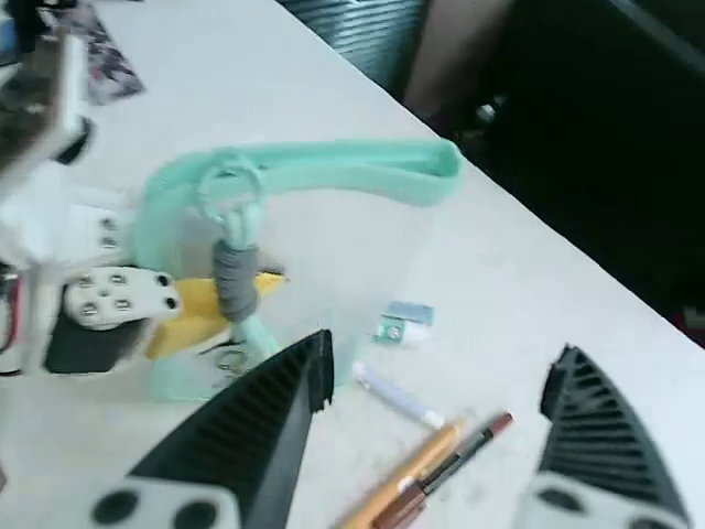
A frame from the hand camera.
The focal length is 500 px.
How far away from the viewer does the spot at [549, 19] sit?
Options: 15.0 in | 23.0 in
23.0 in
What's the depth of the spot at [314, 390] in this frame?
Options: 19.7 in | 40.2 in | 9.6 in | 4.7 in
4.7 in
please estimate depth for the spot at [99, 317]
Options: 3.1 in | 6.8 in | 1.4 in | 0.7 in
6.8 in
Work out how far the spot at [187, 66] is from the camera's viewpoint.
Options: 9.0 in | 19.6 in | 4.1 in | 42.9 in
19.6 in
